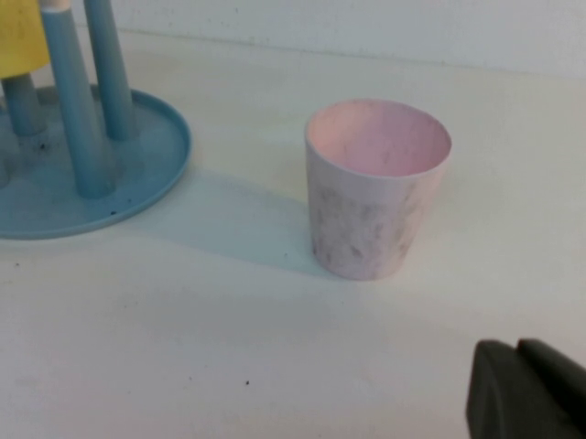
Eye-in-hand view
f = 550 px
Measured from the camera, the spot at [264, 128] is 471 millimetres away.
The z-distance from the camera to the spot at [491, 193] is 411 millimetres.
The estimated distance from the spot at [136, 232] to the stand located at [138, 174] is 65 millimetres.
